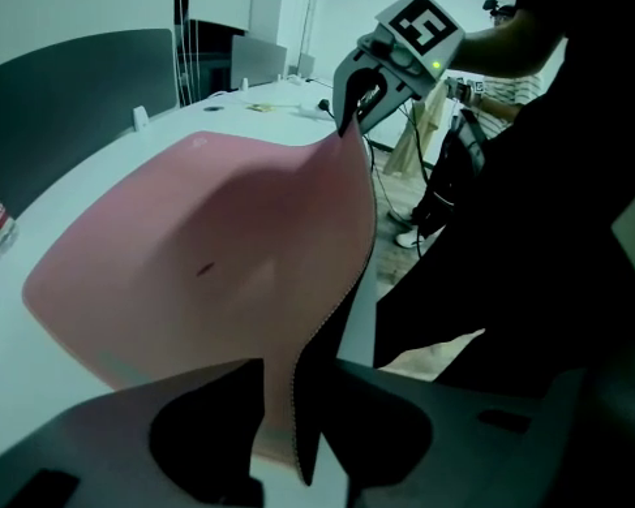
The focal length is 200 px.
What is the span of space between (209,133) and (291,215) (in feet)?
1.06

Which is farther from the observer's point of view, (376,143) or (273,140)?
(376,143)

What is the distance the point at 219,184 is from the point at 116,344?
23.5 centimetres

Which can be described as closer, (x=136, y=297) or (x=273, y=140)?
(x=136, y=297)

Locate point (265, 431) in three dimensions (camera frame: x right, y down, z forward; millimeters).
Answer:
(-36, 140, 119)

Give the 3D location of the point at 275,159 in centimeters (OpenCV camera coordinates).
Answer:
(-7.1, -17.1, 33.2)

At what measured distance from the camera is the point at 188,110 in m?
0.47

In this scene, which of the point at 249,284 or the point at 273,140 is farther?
the point at 273,140

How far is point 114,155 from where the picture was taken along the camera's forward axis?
0.854 ft

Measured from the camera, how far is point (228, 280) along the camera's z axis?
0.17m

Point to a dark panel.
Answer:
[61, 95]

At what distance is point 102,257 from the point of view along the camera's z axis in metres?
0.14

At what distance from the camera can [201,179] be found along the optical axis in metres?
0.25

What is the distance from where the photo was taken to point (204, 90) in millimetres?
887

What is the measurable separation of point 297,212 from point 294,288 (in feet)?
0.37

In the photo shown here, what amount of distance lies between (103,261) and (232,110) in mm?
600

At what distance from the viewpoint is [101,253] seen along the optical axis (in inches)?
5.64

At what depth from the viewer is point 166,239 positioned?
0.18m
